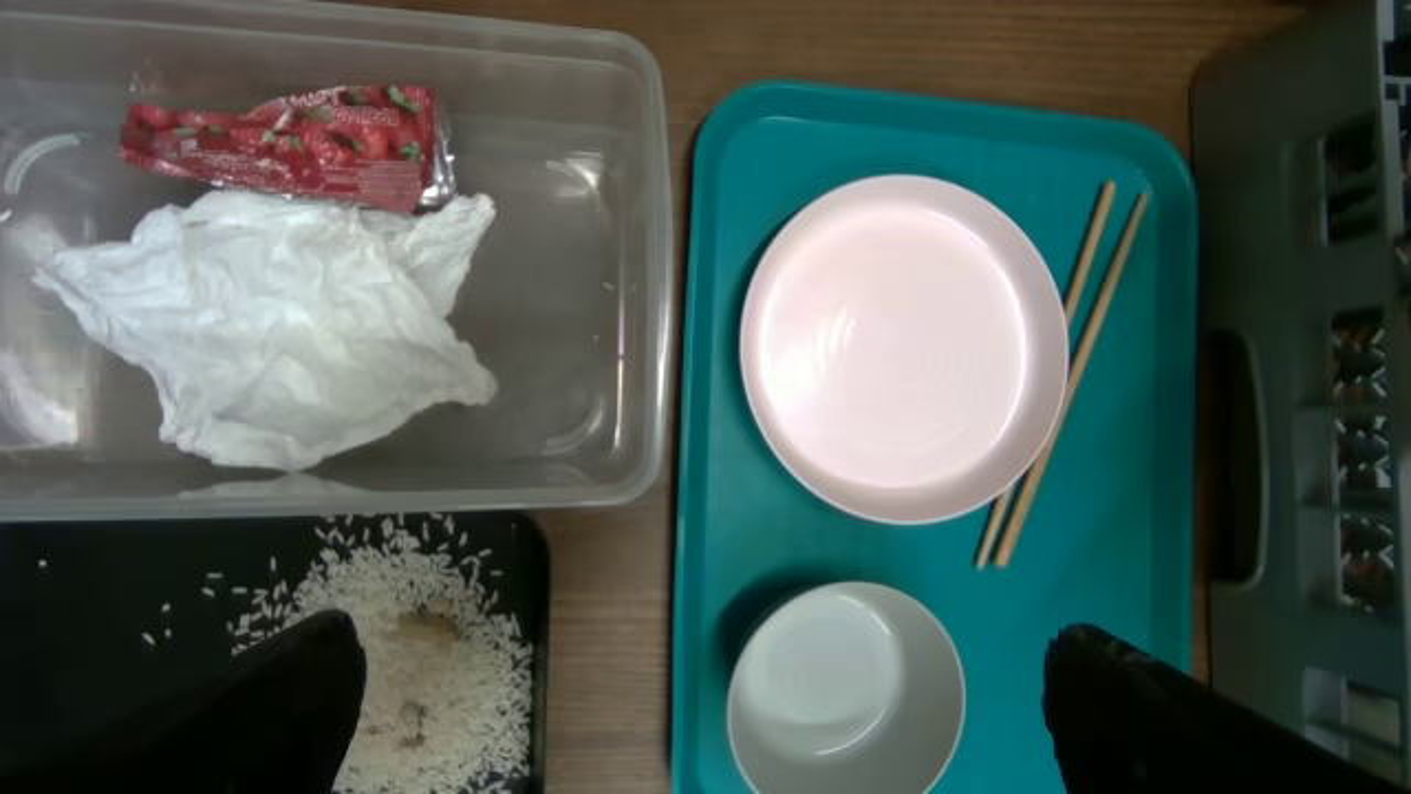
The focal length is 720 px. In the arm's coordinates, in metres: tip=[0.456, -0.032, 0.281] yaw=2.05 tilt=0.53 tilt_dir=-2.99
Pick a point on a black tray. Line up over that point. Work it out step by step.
Black tray: at (124, 565)
Where the gripper would land: (613, 506)
Offset right in the picture ≈ -0.225 m
Offset up in the picture ≈ -0.035 m
Picture right, in the arm's axes = (cos(yaw), sin(yaw)) = (cos(2.05), sin(2.05)) = (-0.461, 0.887)
Picture up, in the arm's axes = (-sin(yaw), cos(yaw)) = (-0.887, -0.461)
Move = offset right × picture right + offset up × picture up = -0.225 × (-0.461, 0.887) + (-0.035) × (-0.887, -0.461) = (0.135, -0.183) m
New position = tip + move = (0.456, -0.032) + (0.135, -0.183) = (0.591, -0.215) m
Distance to move = √(0.135² + (-0.183)²) = 0.227 m
Lined up to begin with (within 0.02 m)? 0.227 ≥ 0.02, so no
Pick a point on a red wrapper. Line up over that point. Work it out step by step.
Red wrapper: at (345, 142)
Where the gripper would land: (613, 506)
Offset right in the picture ≈ -0.119 m
Offset up in the picture ≈ 0.159 m
Picture right, in the arm's axes = (cos(yaw), sin(yaw)) = (cos(2.05), sin(2.05)) = (-0.461, 0.887)
Picture up, in the arm's axes = (-sin(yaw), cos(yaw)) = (-0.887, -0.461)
Move = offset right × picture right + offset up × picture up = -0.119 × (-0.461, 0.887) + 0.159 × (-0.887, -0.461) = (-0.086, -0.179) m
New position = tip + move = (0.456, -0.032) + (-0.086, -0.179) = (0.370, -0.211) m
Distance to move = √((-0.086)² + (-0.179)²) = 0.199 m
Lined up to begin with (within 0.02 m)? 0.199 ≥ 0.02, so no
